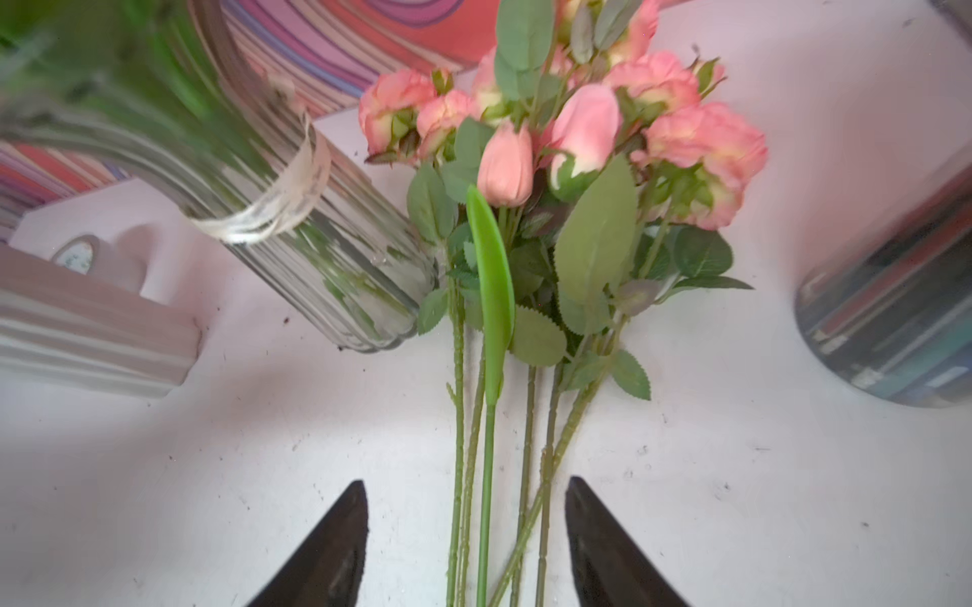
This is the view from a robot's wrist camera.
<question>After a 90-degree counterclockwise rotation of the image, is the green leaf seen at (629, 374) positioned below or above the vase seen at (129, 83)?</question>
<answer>Above</answer>
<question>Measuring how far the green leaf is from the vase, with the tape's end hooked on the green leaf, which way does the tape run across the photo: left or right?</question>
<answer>Left</answer>
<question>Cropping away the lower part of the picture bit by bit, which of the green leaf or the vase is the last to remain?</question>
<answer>The vase</answer>
